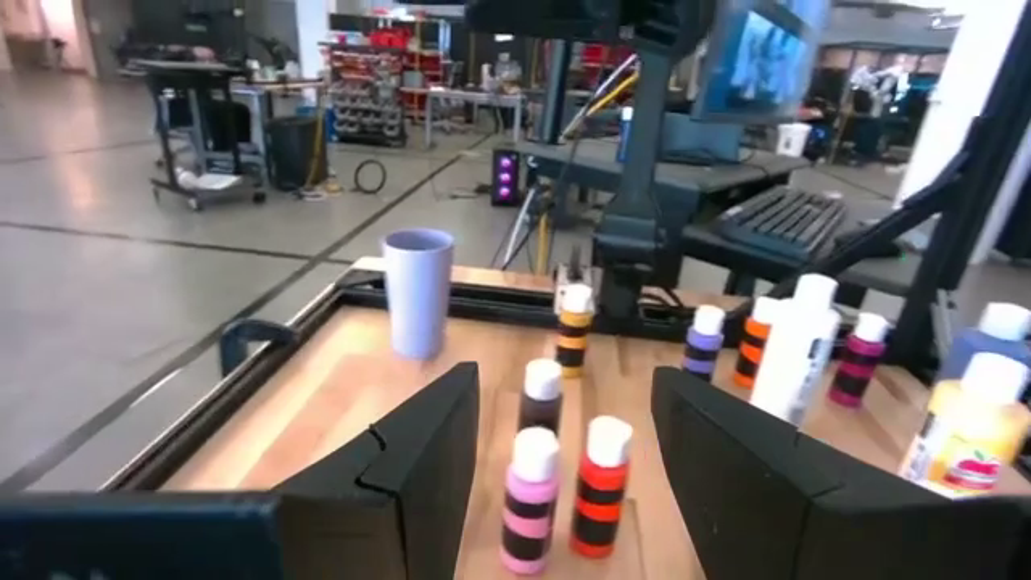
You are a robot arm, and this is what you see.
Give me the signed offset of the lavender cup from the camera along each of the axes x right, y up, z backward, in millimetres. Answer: (-107, 3, -550)
